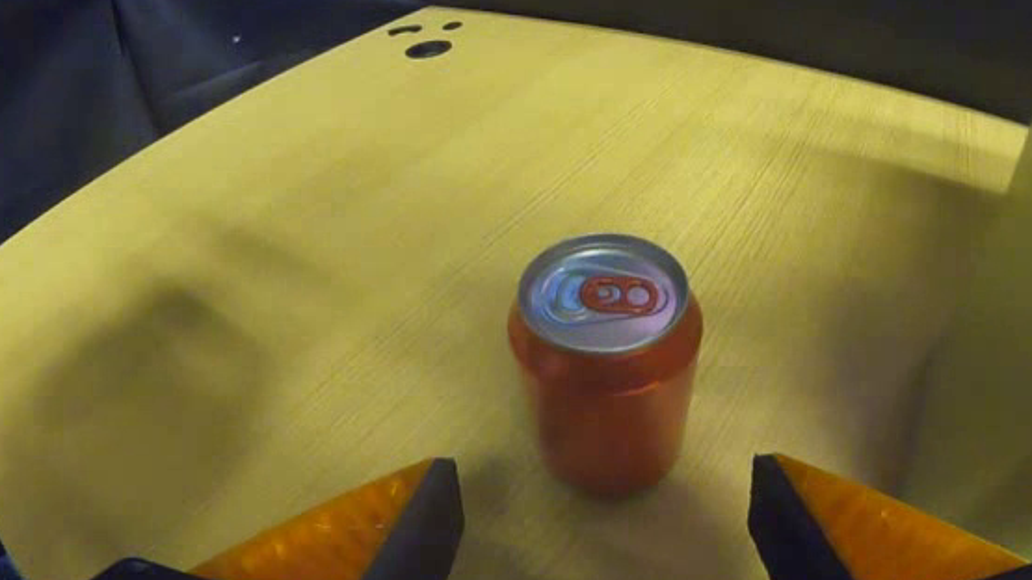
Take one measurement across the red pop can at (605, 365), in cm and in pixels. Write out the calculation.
Real size ≈ 5.5 cm
Endpoints: (512, 347), (690, 382)
Apparent size = √((690 − 512)² + (382 − 347)²) = 181 px
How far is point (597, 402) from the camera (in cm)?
17.2
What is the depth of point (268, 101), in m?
0.545
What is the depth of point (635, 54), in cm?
57.5
